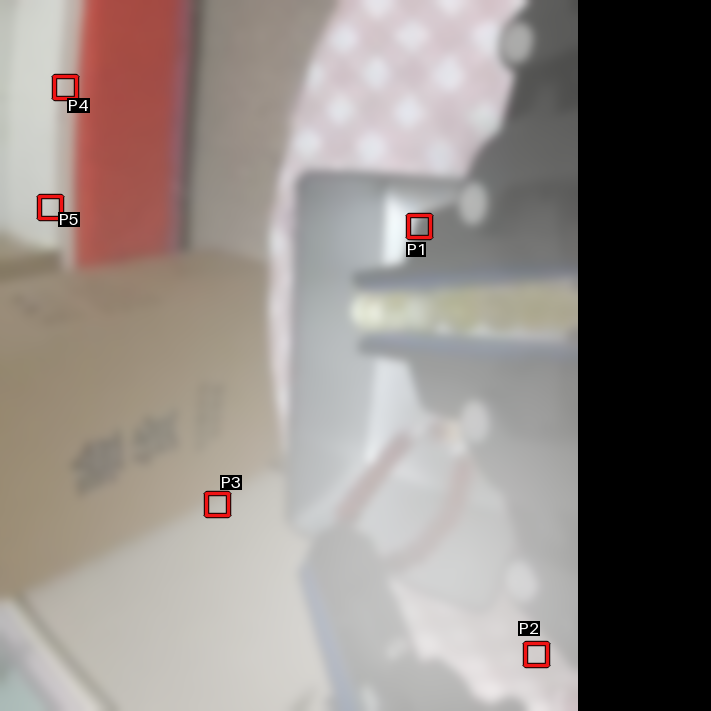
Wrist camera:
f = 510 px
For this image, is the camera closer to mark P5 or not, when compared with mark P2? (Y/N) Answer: N
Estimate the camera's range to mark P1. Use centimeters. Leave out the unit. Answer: 9.8
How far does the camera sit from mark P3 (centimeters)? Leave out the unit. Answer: 109.5
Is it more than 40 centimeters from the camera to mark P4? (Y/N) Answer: Y
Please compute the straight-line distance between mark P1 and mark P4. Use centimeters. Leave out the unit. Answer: 110.1
